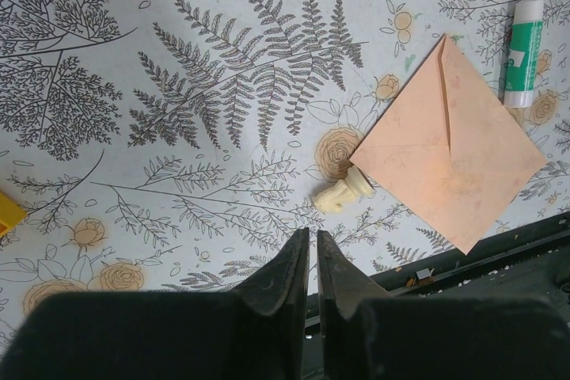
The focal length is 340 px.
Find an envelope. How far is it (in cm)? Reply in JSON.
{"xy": [449, 153], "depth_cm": 27.3}
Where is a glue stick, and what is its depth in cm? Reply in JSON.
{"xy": [528, 19], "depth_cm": 23.9}
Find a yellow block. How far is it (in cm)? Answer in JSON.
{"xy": [1, 214], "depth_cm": 17.8}
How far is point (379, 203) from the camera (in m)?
0.27
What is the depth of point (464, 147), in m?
0.27
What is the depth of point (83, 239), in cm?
21.4
